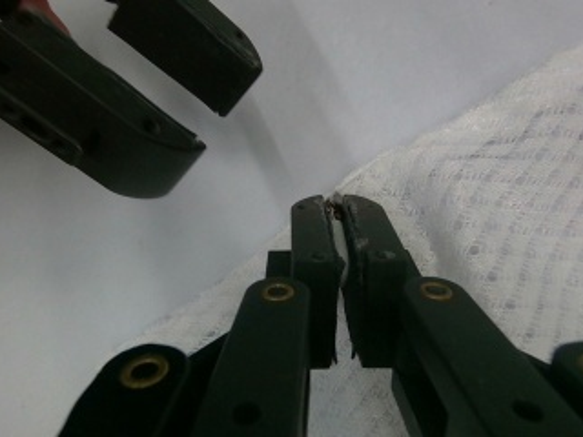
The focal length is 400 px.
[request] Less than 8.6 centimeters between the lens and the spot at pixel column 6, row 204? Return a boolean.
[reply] False
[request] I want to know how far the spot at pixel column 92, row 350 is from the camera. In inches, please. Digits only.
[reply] 5.2
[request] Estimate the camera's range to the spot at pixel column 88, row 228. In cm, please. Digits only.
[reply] 15.1
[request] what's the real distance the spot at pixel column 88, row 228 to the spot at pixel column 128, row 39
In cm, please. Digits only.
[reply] 7.3
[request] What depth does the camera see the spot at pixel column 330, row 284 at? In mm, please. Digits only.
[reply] 74
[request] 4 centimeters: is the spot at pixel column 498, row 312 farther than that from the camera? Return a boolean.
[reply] True
